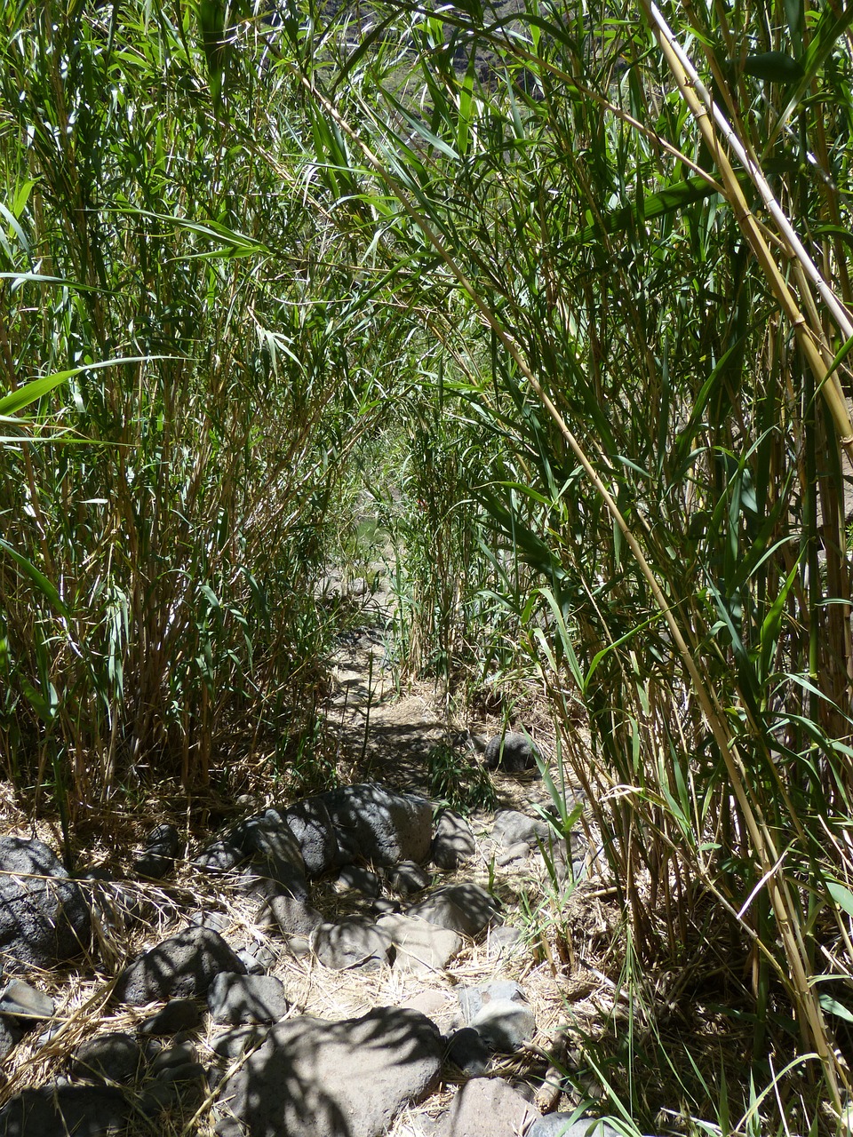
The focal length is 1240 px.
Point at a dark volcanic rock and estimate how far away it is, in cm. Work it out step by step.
Pixel: (178, 967)
Edge pixels: (115, 991), (228, 947)
Apparent size = sqrt((228 - 115)^2 + (991 - 947)^2) = 121 px
True size ≈ 29.0 cm
Depth = focal length * true size / apparent size = 1240 * 29.0 / 121 = 297.2 cm
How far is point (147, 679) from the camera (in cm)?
346.3
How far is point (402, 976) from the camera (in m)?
3.10
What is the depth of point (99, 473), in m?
3.23
